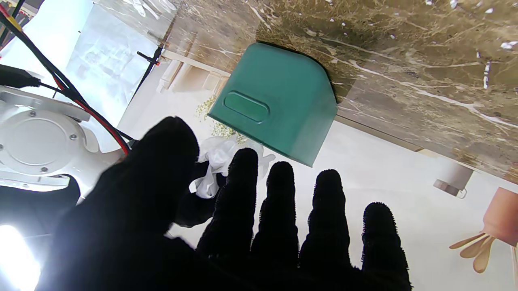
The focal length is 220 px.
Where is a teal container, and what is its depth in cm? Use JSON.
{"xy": [276, 101], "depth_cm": 31.6}
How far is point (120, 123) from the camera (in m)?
1.15
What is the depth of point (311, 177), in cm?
65.0
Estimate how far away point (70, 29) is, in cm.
204.2
